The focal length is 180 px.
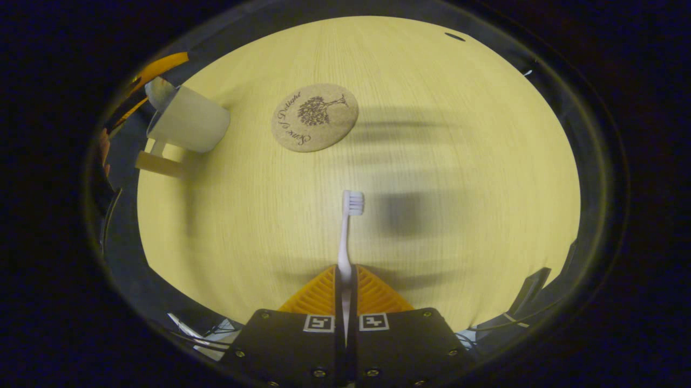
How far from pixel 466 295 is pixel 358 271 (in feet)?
0.423

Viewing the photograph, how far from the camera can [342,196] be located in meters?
0.153

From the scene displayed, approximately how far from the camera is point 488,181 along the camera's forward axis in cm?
13.1

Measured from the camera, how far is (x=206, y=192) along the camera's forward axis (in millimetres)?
181

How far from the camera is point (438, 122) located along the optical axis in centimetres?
13.9

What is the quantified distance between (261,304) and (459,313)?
23.0 centimetres

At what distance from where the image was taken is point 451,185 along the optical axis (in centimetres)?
13.8

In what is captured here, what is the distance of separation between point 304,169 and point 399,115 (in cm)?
11.2

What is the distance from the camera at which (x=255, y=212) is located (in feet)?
0.546

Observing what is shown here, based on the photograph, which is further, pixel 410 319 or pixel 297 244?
pixel 297 244

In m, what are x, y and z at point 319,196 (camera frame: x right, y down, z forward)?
(-0.019, -0.015, 0.156)

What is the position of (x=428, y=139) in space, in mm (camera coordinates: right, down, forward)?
(83, -77, 141)

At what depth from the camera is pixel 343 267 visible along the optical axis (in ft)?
0.479

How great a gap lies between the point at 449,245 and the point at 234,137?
0.898 feet

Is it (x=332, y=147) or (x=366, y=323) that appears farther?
(x=332, y=147)

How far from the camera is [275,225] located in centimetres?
16.2

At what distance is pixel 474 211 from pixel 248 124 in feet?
0.892

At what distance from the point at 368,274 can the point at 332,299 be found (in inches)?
1.70

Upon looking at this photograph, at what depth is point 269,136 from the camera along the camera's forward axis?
0.166m

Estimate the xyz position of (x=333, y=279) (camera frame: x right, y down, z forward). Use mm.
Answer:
(-5, 58, 123)

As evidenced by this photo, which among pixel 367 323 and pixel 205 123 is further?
pixel 205 123
